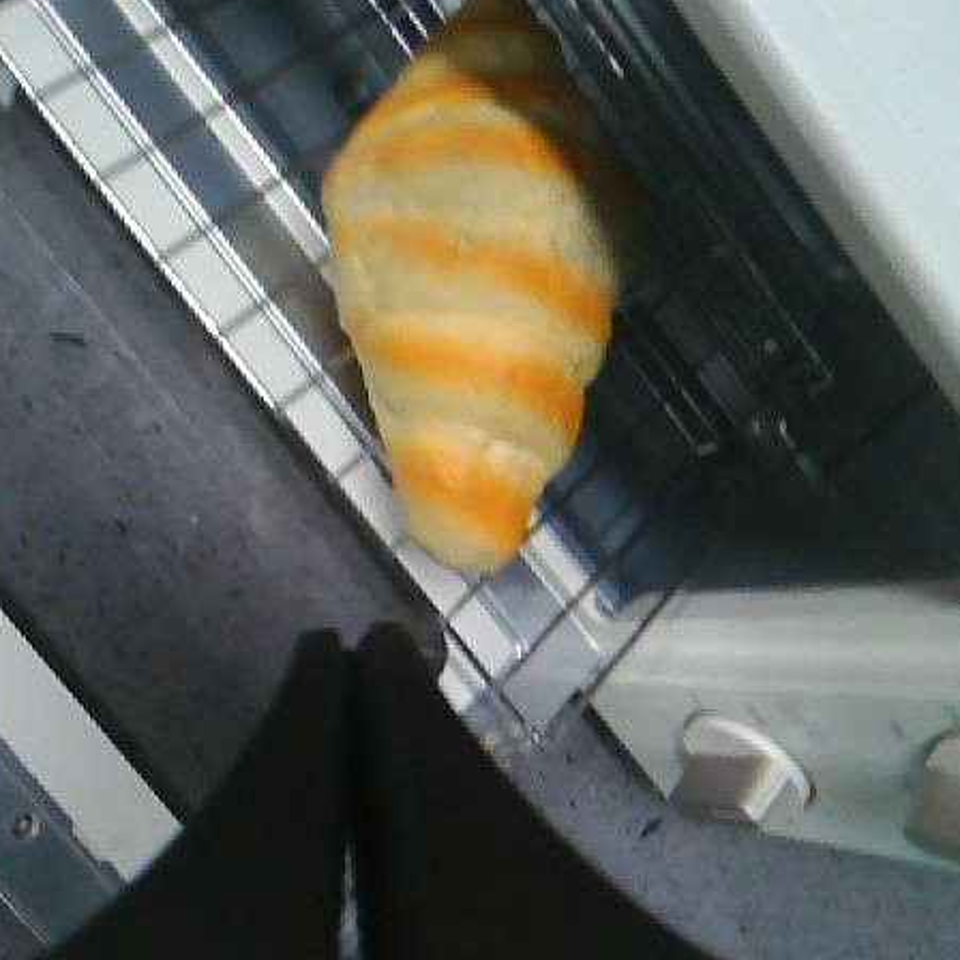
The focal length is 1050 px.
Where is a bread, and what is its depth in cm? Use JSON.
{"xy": [478, 204], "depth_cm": 23.9}
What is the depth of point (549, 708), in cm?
31.4
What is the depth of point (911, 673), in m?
0.24
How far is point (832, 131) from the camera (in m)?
0.17
